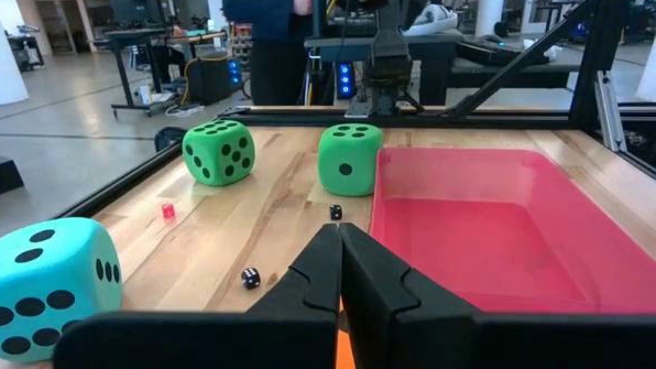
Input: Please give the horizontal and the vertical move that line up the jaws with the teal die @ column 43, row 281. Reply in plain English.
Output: The lateral and vertical move bringing the gripper in line with the teal die @ column 43, row 281 is 192 mm to the left and 97 mm down.
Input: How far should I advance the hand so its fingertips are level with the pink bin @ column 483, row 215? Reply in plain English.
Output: The along-axis distance from the fingertips to the pink bin @ column 483, row 215 works out to 278 mm.
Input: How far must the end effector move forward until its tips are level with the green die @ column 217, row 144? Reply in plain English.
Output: The approach-axis offset between the TCP and the green die @ column 217, row 144 is 384 mm.
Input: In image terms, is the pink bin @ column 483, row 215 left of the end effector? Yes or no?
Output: no
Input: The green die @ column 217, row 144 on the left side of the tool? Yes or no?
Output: yes
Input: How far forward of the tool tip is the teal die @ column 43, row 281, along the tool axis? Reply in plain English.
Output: Depth-wise, along the approach, the teal die @ column 43, row 281 lies in front of the fingers by 106 mm.
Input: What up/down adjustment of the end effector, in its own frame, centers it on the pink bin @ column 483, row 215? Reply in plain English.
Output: The gripper's vertical error to the pink bin @ column 483, row 215, expressed in its own frame, is 132 mm down.
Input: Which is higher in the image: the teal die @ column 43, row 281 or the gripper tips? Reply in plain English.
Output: The gripper tips are higher in the image.
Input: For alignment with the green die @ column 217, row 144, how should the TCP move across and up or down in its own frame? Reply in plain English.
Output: The in-plane displacement from the gripper axis to the green die @ column 217, row 144 amounts to 137 mm to the left and 76 mm down.
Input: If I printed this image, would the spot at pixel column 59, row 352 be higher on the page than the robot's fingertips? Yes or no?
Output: No.
